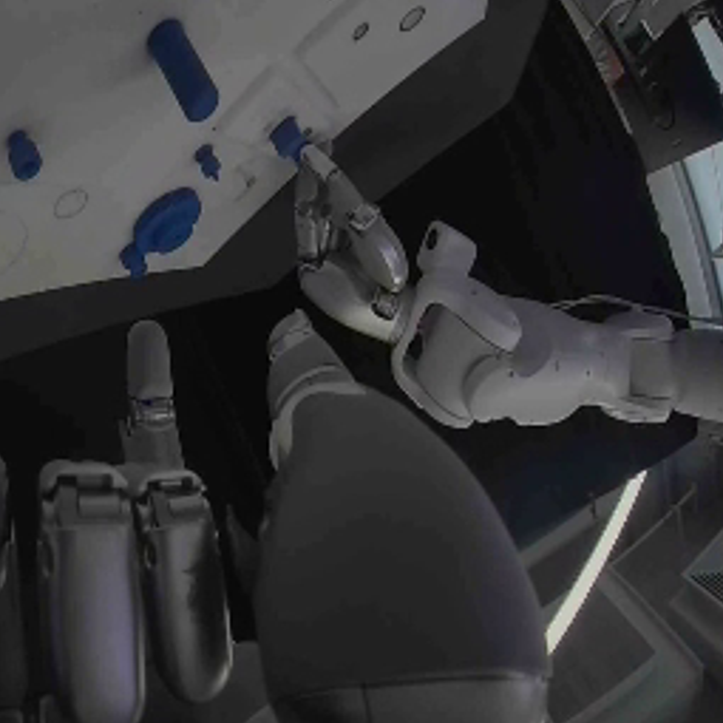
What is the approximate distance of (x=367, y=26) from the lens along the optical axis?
234mm

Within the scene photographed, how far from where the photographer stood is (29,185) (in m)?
0.140

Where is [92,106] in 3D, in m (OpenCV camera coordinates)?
(-0.110, -0.098, 0.128)

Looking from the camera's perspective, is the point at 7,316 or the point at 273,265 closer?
the point at 7,316

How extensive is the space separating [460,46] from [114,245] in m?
0.374

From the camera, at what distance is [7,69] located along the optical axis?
8.0cm

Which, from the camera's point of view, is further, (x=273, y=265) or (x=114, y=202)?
(x=273, y=265)

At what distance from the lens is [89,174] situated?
0.165 meters

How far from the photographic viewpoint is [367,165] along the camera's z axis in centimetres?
53.7

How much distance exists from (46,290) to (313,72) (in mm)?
240

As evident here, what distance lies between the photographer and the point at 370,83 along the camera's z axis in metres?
0.315

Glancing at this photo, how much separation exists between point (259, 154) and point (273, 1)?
5.69 inches

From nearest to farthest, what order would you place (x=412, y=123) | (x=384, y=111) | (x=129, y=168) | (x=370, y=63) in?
(x=129, y=168) → (x=370, y=63) → (x=384, y=111) → (x=412, y=123)

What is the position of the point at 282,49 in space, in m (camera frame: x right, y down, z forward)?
(-0.038, -0.158, 0.212)

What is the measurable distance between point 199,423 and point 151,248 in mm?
526

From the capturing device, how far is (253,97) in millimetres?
224

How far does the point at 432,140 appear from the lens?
61.4 cm

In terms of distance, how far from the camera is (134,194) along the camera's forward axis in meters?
0.224

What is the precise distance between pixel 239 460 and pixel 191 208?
619mm

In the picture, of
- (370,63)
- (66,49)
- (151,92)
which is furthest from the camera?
(370,63)

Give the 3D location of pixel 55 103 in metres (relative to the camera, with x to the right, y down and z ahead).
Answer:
(-0.115, -0.093, 0.110)

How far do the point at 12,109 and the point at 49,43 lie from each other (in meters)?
0.027
